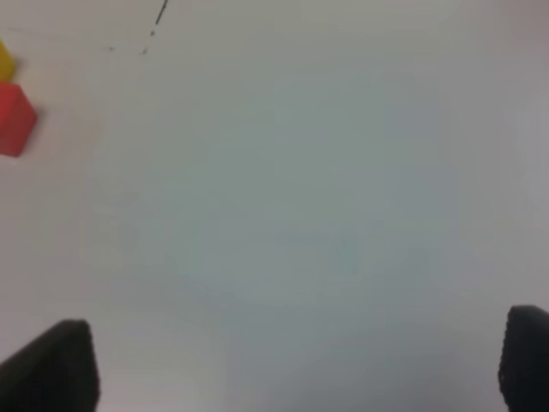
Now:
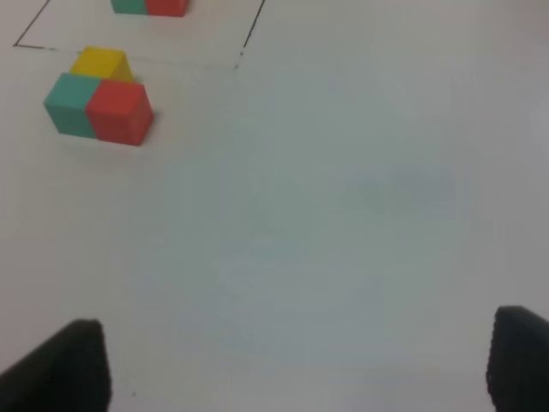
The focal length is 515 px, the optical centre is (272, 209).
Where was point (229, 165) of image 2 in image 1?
[129, 190]
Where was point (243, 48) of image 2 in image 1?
[155, 25]
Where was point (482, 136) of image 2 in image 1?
[421, 168]
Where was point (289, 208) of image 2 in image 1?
[197, 253]
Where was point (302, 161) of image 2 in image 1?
[217, 191]
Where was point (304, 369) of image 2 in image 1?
out of view
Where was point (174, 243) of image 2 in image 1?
[55, 297]
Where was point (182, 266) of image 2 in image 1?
hidden
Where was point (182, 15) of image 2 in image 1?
out of view
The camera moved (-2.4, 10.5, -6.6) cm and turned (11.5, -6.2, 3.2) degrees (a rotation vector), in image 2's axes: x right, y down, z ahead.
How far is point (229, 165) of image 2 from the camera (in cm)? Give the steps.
Same point in image 1: (129, 190)
Lens distortion: small
Without the rotation = (129, 190) rotated by (-11.5, 6.2, -3.2) degrees = (188, 300)
Shift in y = 300 − 165 = 135 px
Pixels from centre = 300 − 209 = 91 px
Depth = (focal length × move down − pixels from centre × move ahead) / shift = (515 × 10.5 − 91 × (-6.6)) / 135 = (5407.5 − (-600.6)) / 135 = 6008.1 / 135 = 44.5 cm
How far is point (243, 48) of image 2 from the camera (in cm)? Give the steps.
Same point in image 1: (155, 25)
Lens distortion: small
Without the rotation = (155, 25) rotated by (-11.5, 6.2, -3.2) degrees = (210, 142)
Shift in y = 142 − 48 = 94 px
Pixels from centre = 142 − 209 = -67 px
Depth = (focal length × move down − pixels from centre × move ahead) / shift = (515 × 10.5 − (-67) × (-6.6)) / 94 = (5407.5 − 442.2) / 94 = 4965.3 / 94 = 52.8 cm
